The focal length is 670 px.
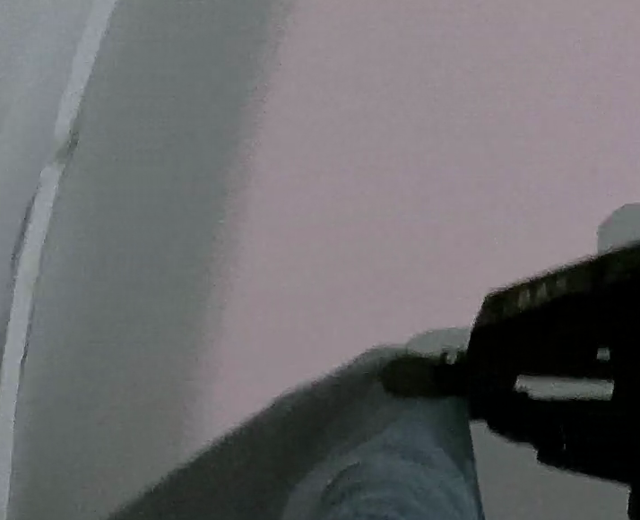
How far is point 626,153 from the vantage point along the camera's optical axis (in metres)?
0.403

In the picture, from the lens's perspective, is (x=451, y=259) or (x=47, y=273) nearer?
(x=451, y=259)

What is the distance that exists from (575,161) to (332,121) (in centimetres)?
17.4

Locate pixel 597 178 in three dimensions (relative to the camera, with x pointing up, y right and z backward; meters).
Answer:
(0.059, 0.176, -0.408)

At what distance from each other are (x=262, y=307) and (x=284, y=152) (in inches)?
4.56

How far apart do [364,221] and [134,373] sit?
0.214 metres

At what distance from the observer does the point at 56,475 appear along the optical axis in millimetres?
526

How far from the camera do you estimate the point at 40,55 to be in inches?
19.23

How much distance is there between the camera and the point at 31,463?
1.759 ft

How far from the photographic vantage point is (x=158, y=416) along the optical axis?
499mm

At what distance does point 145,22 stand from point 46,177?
157mm

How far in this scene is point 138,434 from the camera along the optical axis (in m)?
0.502

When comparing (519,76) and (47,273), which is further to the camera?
(47,273)

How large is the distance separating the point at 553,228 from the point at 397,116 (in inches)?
5.29

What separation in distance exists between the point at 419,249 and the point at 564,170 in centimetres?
11.0

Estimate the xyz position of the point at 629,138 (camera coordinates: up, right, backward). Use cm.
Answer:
(8.8, 19.6, -40.3)

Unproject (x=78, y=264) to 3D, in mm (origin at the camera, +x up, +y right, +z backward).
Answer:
(5, -206, -549)

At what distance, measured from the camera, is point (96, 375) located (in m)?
0.525

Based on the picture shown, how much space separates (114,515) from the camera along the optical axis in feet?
1.642

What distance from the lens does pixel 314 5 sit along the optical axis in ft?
1.649

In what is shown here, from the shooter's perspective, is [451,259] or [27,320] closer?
[451,259]
